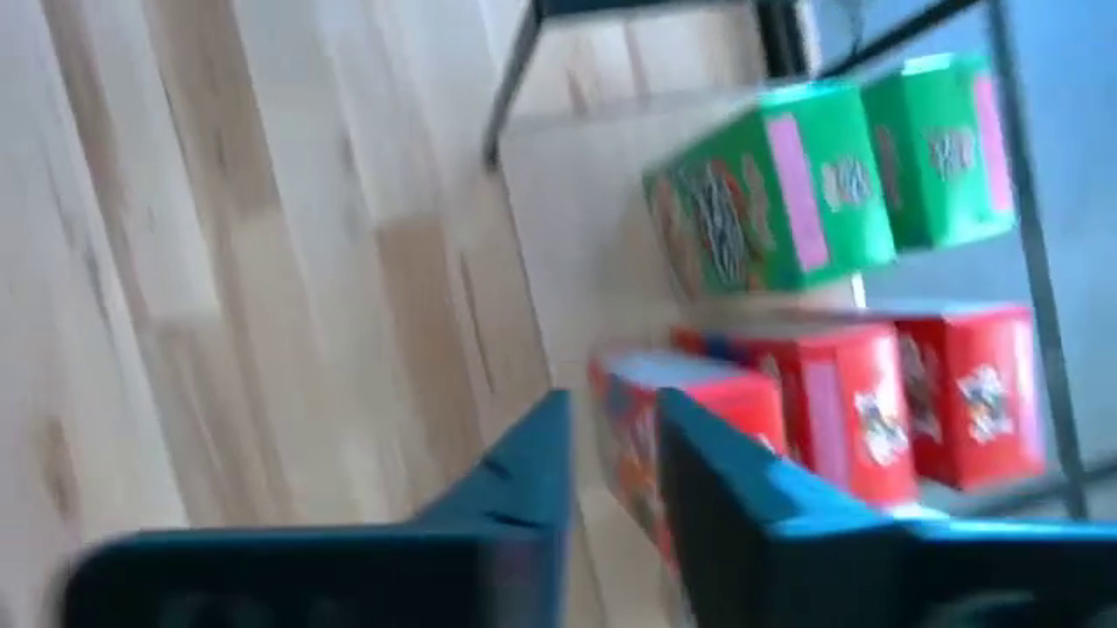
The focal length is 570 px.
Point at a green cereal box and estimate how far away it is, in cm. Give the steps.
Position in the image: (765, 197)
Opposite edges: (744, 110), (789, 289)
Size in pixels = √((789 - 744)² + (289 - 110)²) = 185 px
Physical size ≈ 6.8 cm
Distance from the camera = focal length · physical size / size in pixels = 570 · 6.8 / 185 = 21.0 cm
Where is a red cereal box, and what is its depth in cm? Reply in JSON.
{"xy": [967, 365], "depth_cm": 22.3}
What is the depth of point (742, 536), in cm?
6.7
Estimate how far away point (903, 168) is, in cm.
22.1
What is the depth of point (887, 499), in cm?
21.5
